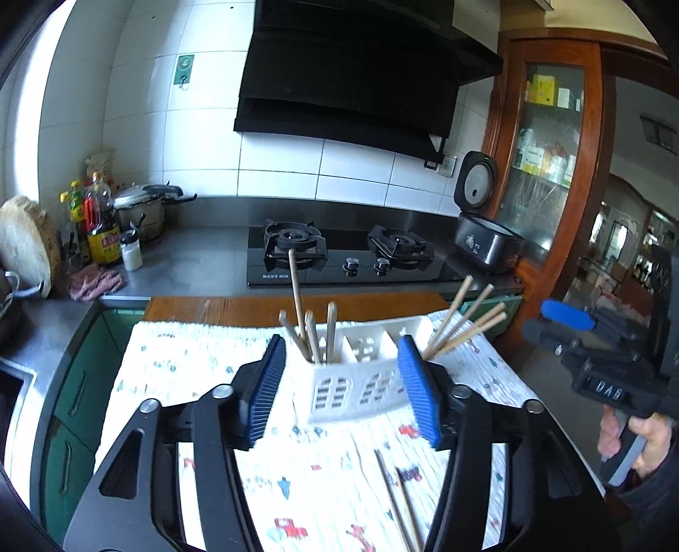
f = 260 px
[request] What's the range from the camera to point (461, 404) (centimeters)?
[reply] 7.5
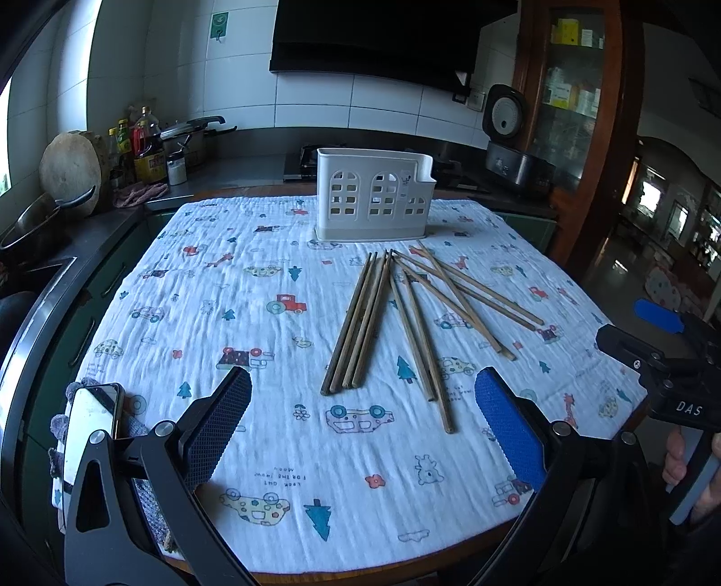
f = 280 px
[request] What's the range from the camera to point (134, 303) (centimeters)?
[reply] 27.4
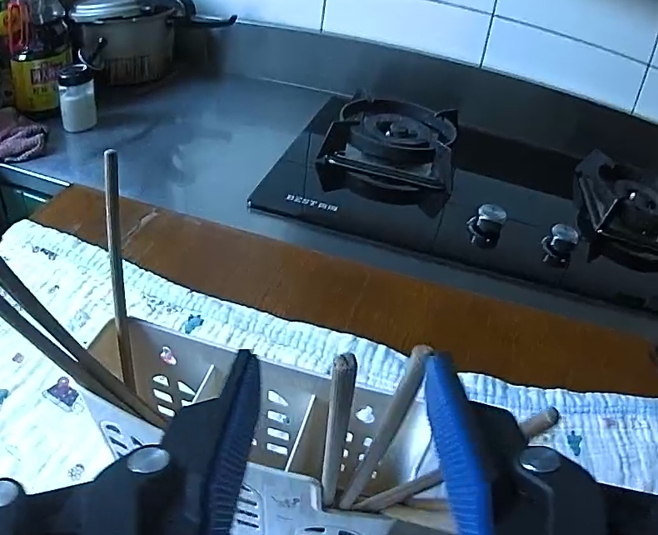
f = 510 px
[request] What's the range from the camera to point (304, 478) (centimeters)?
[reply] 22.7
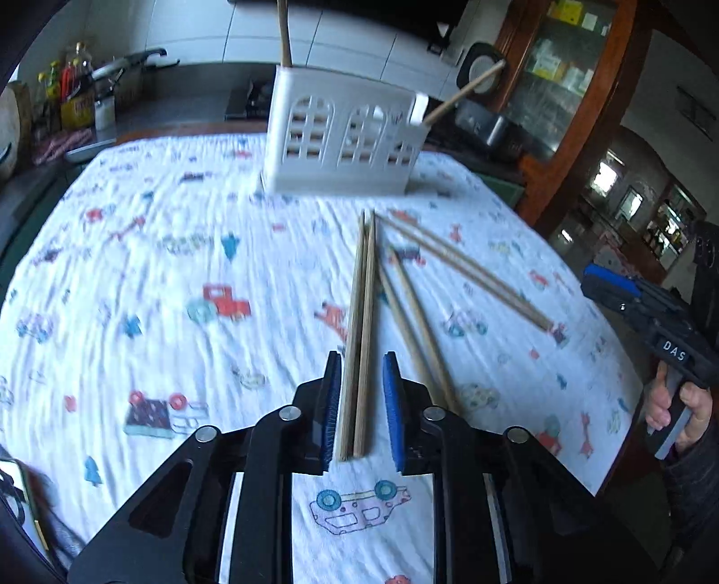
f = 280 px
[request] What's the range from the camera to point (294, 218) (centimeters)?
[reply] 26.5
